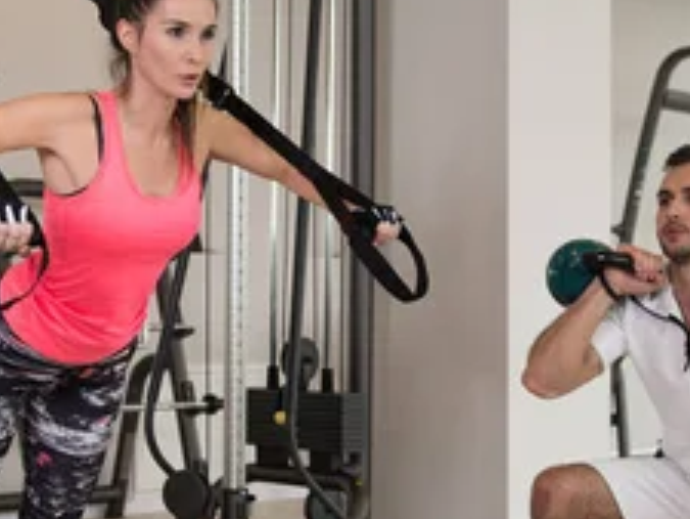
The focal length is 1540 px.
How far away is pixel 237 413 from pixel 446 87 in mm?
1032

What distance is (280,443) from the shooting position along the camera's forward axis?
3.76 m

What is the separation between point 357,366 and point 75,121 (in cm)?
163

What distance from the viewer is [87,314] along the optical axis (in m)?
2.39

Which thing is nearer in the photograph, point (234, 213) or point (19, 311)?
point (19, 311)

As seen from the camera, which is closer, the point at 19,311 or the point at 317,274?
the point at 19,311

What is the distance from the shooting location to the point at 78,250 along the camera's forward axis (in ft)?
7.73

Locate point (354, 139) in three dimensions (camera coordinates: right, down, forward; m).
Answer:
(0.02, -0.31, 4.02)

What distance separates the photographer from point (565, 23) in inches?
160

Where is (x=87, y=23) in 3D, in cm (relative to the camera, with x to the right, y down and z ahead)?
(-94, -86, 568)

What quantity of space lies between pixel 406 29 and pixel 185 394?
1.41 metres

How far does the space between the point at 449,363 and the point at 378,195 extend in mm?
516

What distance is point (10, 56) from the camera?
18.0 ft

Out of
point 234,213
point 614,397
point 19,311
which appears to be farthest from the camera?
point 614,397

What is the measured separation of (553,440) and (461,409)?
256 mm

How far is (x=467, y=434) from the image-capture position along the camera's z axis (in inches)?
154

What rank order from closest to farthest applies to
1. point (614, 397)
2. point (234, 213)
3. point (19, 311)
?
1. point (19, 311)
2. point (234, 213)
3. point (614, 397)

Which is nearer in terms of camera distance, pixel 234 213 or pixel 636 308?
pixel 636 308

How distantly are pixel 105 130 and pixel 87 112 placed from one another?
5 cm

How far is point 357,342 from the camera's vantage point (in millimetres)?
3930

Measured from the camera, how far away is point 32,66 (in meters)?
5.53

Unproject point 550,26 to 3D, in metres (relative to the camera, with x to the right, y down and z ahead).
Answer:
(0.53, -0.60, 4.03)

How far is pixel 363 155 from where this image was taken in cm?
401
